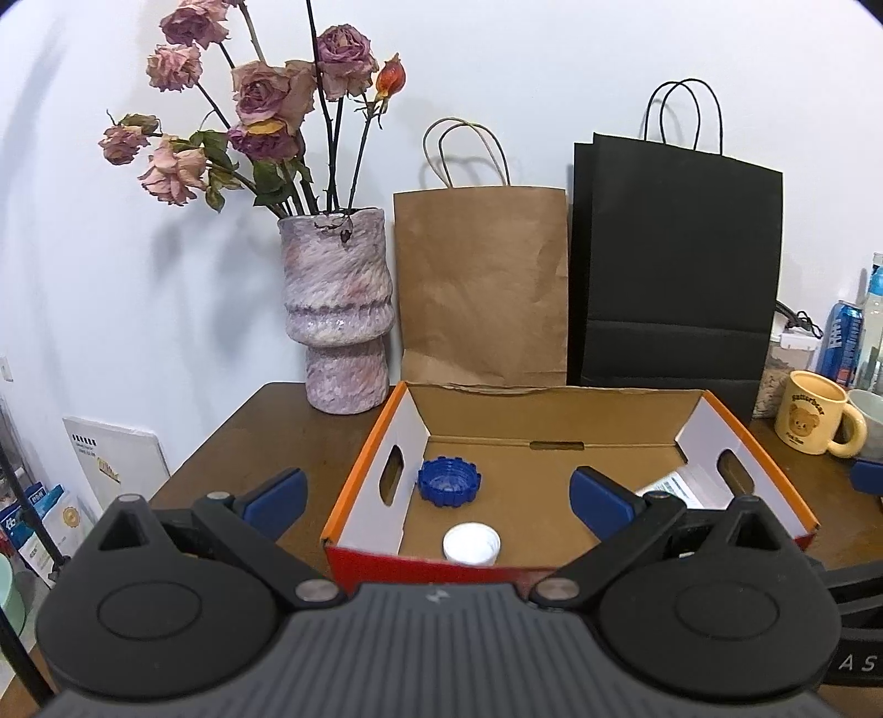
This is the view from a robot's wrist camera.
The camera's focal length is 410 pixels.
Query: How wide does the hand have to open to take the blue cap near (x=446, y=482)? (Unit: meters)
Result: 0.054 m
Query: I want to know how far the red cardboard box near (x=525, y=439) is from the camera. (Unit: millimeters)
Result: 425 mm
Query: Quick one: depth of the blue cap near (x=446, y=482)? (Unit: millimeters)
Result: 340 mm
